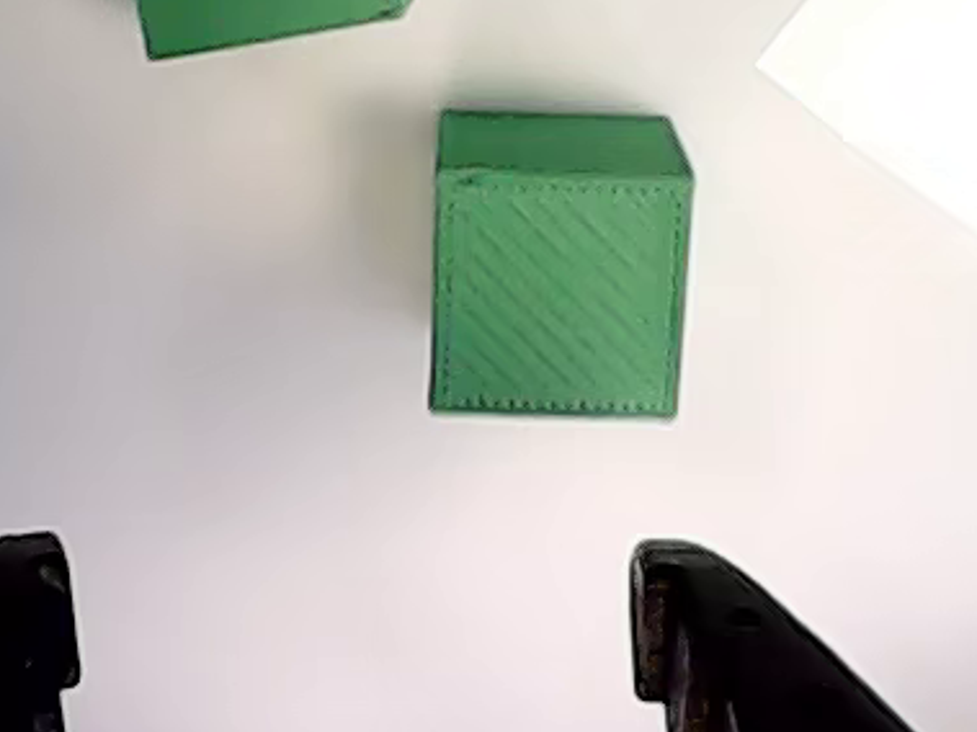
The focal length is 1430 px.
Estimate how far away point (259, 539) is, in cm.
15.1
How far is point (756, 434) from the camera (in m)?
0.148
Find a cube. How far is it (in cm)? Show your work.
Position in the image: (563, 233)
Edges: (437, 261), (687, 269)
Apparent span = √((687 − 437)² + (269 − 261)²) = 250 px
True span ≈ 2.2 cm
Depth = focal length × true span / apparent span = 1430 × 2.2 / 250 = 12.6 cm
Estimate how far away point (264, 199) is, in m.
0.141
